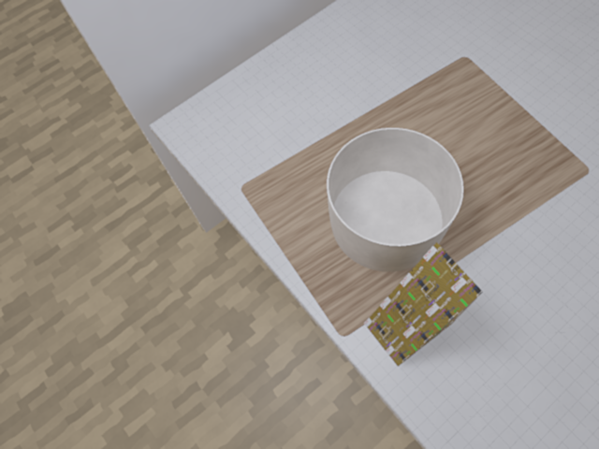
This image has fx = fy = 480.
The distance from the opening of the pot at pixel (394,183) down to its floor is 12.4 centimeters.
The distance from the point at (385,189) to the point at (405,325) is 26.4 centimeters.
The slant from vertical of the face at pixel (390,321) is 30 degrees.
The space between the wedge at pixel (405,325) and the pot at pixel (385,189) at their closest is 2.5 centimeters.
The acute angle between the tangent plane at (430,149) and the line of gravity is 1 degree.
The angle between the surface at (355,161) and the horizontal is 88 degrees.
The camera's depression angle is 65 degrees.
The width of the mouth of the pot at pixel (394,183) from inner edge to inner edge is 19.9 centimeters.
